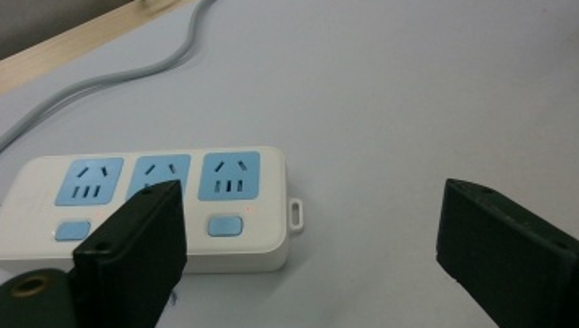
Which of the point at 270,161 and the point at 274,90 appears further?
the point at 274,90

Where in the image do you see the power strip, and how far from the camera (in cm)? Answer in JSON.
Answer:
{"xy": [161, 169], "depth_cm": 21.0}

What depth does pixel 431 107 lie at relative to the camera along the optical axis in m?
0.277

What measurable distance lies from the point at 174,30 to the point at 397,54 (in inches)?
8.72

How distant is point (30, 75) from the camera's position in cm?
36.1

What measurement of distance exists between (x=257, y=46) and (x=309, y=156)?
5.66 inches

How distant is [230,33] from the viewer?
352 millimetres

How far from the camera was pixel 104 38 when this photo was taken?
0.400 meters

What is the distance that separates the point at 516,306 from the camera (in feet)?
0.241

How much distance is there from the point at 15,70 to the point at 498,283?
463 mm

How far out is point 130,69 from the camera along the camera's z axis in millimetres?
322

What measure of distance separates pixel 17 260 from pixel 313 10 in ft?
1.092

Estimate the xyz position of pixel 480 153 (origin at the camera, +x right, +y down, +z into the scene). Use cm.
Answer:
(13.3, -0.7, 24.7)

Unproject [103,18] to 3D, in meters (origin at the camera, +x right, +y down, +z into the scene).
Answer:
(-0.228, -0.178, 0.429)

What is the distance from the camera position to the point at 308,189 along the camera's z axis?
23.3 cm

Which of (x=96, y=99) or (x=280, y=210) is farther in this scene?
(x=96, y=99)

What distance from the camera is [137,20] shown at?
42.3 centimetres
